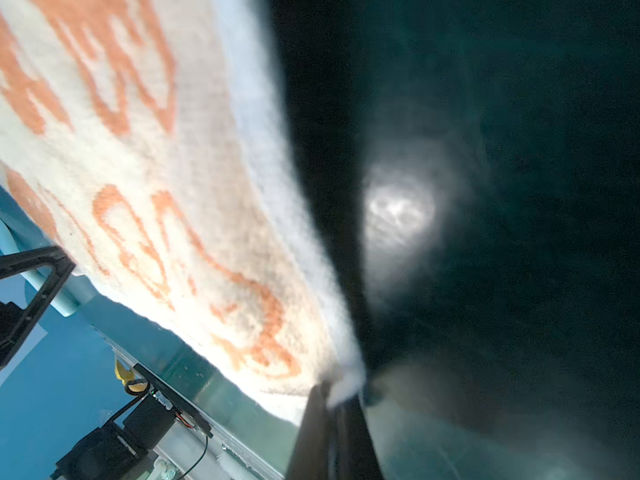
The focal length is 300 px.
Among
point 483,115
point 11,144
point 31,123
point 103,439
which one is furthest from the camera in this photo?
point 103,439

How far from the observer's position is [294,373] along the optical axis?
94mm

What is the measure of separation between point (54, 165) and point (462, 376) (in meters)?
0.139

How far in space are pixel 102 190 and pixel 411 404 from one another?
0.108 meters

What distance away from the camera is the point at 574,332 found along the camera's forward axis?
0.044 m

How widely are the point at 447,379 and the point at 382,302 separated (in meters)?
0.023

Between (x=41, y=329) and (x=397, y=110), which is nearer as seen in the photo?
(x=397, y=110)

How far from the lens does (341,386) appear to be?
0.085 metres

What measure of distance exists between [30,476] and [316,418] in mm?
912

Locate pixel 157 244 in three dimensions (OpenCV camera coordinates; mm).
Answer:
(-52, 1, 96)

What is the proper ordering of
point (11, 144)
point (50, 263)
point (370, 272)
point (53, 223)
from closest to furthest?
point (370, 272)
point (11, 144)
point (53, 223)
point (50, 263)

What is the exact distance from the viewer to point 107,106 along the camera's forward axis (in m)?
0.063

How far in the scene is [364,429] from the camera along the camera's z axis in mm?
74

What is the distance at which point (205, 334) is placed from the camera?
117 mm

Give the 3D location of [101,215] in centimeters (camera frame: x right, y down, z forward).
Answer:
(-8.0, -0.9, 11.0)

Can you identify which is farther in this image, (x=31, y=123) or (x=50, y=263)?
(x=50, y=263)

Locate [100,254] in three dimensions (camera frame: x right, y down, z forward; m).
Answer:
(-0.108, 0.006, 0.150)

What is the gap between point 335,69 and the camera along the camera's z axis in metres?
0.041

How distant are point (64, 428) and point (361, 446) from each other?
90.1cm

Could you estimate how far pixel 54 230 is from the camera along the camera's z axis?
0.182 meters

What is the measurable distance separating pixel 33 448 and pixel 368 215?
0.927 meters

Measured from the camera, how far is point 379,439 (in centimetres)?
11.0

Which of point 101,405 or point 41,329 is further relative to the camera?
point 101,405
